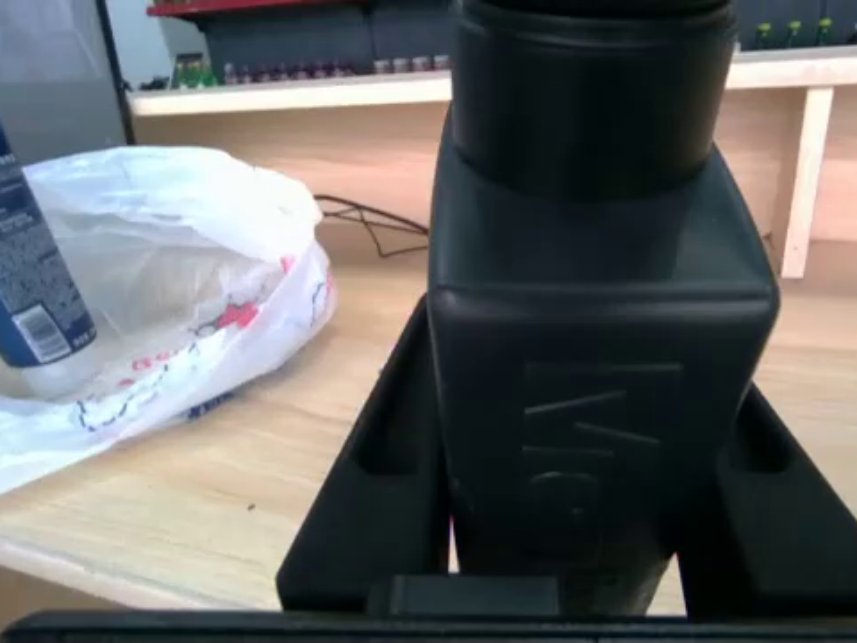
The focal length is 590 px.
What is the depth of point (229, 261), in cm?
53.1
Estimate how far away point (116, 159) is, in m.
0.471
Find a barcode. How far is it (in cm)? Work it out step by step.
Location: (45, 340)
Edges: (27, 310), (56, 357)
Apparent size = √((56 - 27)² + (357 - 310)²) = 55 px
Physical size ≈ 3.7 cm
Distance = focal length × physical size / apparent size = 590 × 3.7 / 55 = 39.7 cm
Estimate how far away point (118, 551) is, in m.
0.293
